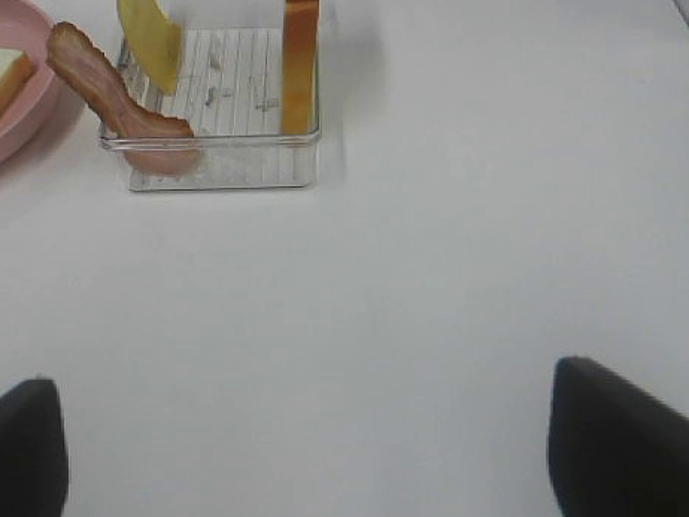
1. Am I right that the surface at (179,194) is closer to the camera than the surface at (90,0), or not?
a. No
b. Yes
b. Yes
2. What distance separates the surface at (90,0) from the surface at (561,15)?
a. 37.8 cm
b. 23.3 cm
a. 37.8 cm
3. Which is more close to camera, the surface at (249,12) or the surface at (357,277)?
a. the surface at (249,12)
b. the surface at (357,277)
b. the surface at (357,277)
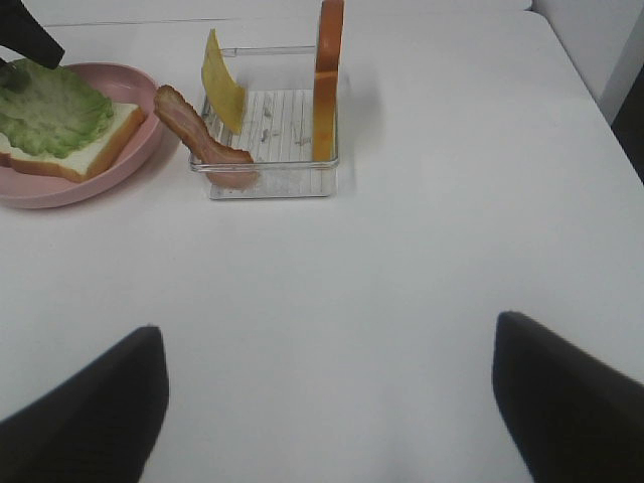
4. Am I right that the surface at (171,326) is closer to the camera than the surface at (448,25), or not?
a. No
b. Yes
b. Yes
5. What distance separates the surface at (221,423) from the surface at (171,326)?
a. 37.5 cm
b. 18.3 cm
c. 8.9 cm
c. 8.9 cm
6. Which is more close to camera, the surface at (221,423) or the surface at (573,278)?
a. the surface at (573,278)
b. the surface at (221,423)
b. the surface at (221,423)
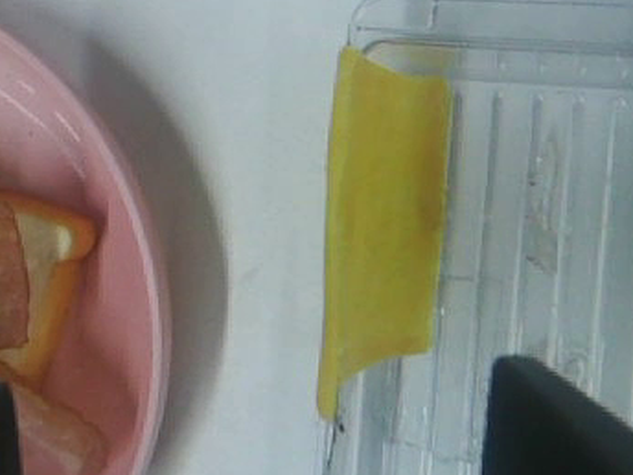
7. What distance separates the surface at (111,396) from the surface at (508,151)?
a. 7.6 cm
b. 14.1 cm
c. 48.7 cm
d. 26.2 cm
b. 14.1 cm
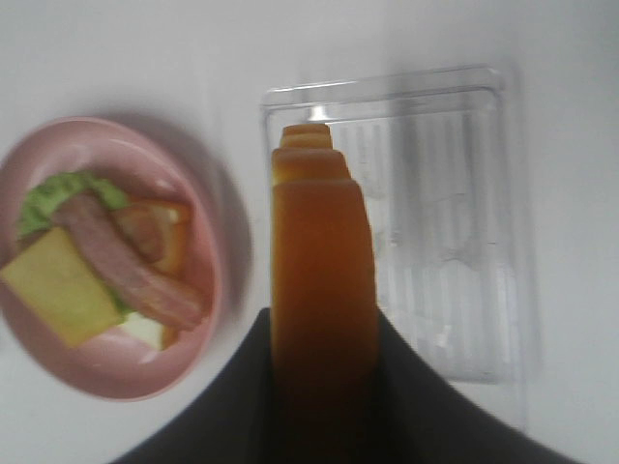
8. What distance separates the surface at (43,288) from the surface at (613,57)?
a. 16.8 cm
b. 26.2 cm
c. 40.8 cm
c. 40.8 cm
